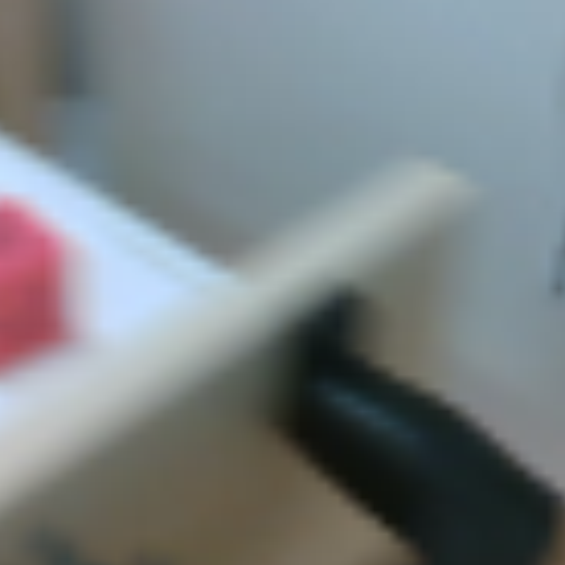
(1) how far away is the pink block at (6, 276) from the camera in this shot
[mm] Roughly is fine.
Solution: ~354 mm
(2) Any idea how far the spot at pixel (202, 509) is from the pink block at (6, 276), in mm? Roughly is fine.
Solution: ~92 mm
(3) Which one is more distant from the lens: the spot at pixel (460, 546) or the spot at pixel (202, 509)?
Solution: The spot at pixel (202, 509)
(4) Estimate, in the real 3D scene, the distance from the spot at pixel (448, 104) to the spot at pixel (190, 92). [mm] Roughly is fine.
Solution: ~121 mm
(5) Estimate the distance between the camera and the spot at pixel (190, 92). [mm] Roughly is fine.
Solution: ~487 mm
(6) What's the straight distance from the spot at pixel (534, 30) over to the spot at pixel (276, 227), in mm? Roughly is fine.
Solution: ~142 mm
